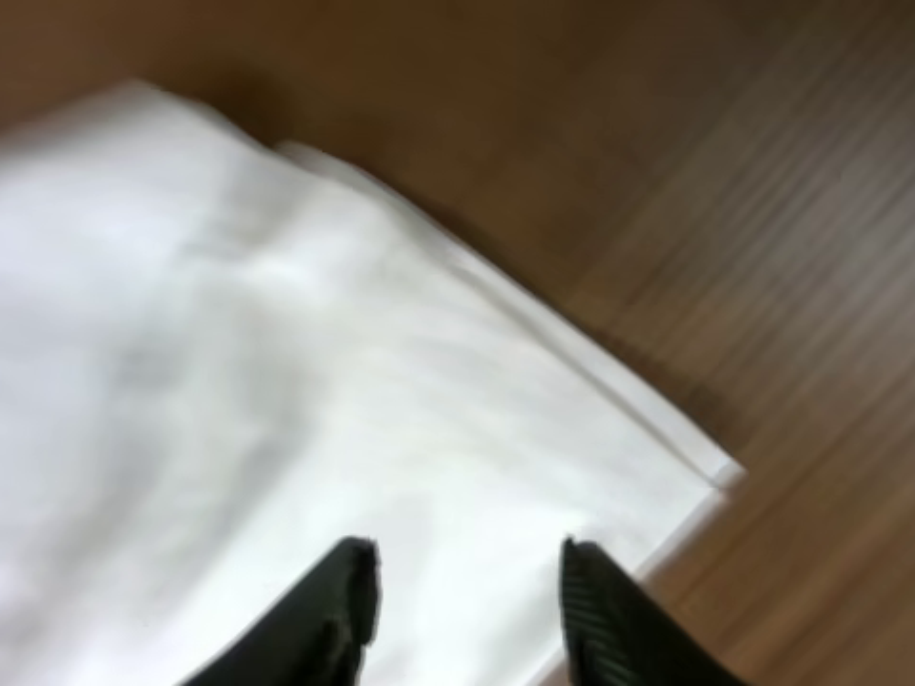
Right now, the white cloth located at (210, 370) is 10 cm from the gripper tips.
